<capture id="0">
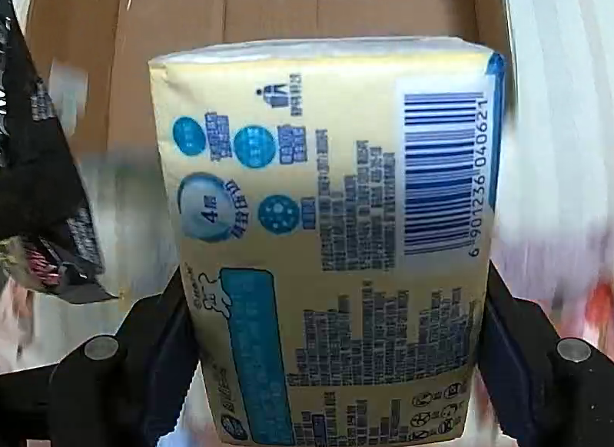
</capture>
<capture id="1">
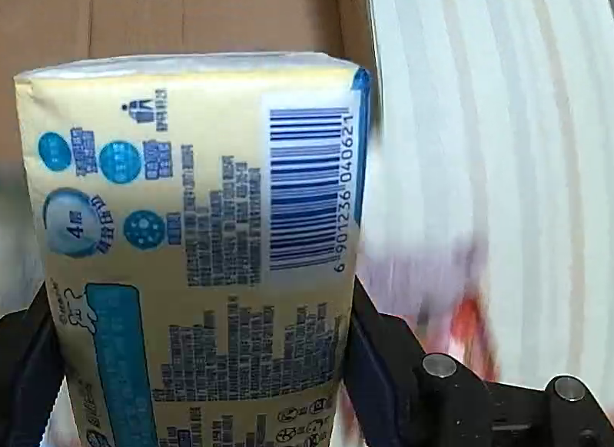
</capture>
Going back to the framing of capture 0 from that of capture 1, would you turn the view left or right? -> left
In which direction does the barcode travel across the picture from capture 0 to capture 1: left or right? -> left
